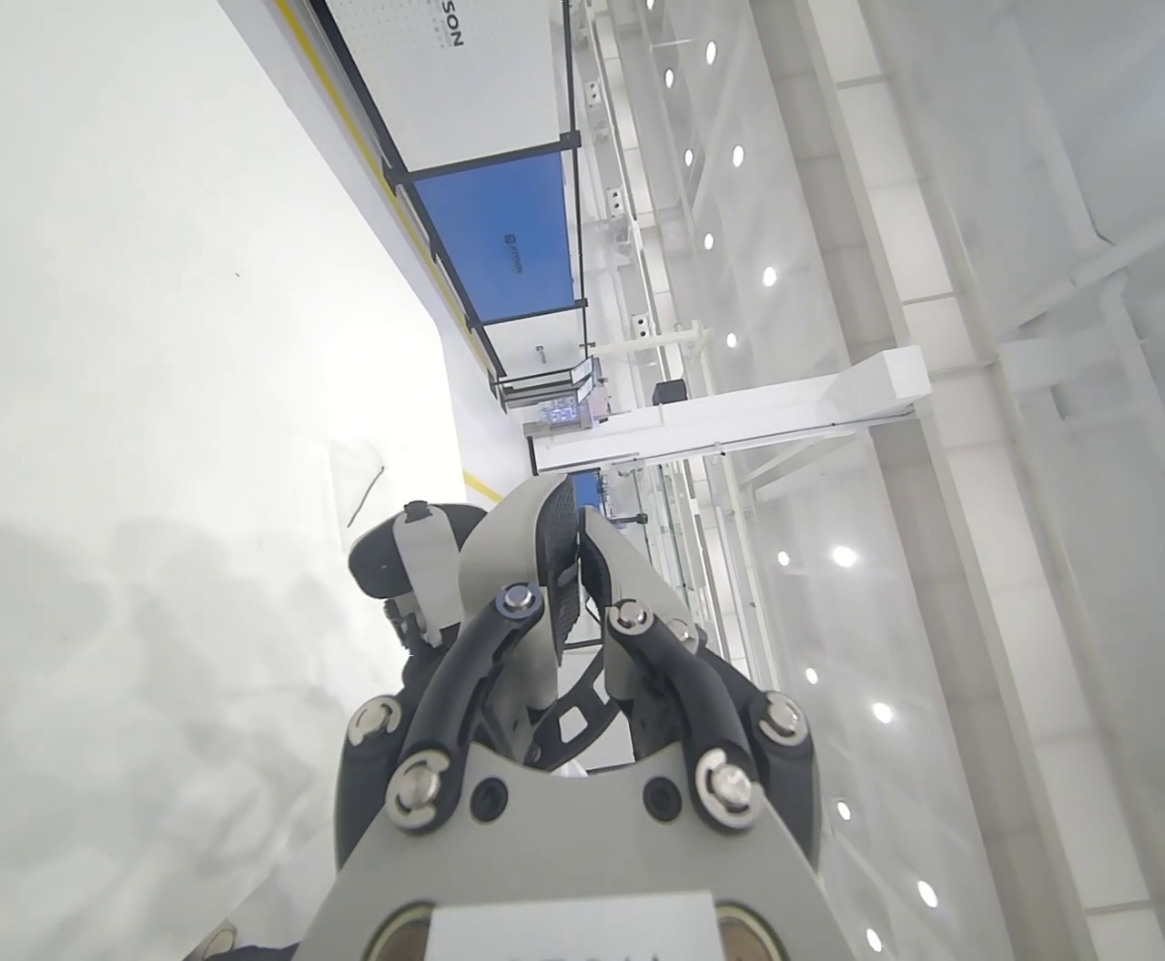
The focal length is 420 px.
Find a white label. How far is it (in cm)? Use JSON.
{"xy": [649, 925], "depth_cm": 4.6}
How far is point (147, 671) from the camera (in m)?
0.18
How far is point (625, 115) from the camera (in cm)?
437.6
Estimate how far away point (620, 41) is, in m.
4.25
